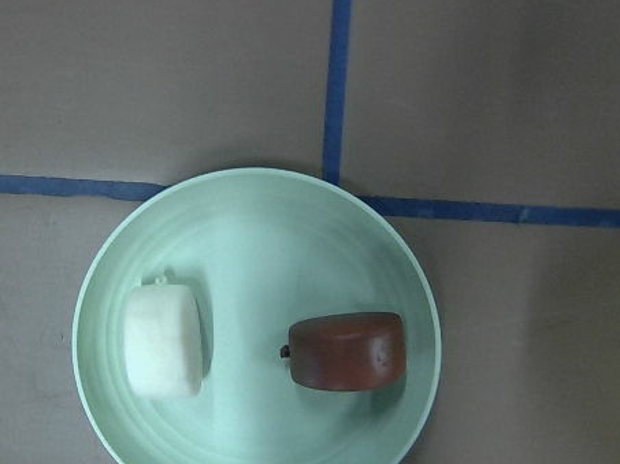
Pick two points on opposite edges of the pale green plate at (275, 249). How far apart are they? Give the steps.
True size: about 19.7 cm
Opposite edges: (73, 346), (440, 346)
Size in the image = 440 - 73 = 367 px
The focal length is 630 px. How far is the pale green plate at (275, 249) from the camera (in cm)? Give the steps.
Depth = focal length * true size / size in the image = 630 * 19.7 / 367 = 33.8 cm
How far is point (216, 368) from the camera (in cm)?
36.7
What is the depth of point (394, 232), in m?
0.324
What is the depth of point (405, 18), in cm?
33.0
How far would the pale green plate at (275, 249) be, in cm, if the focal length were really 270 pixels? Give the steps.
Depth = focal length * true size / size in the image = 270 * 19.7 / 367 = 14.5 cm
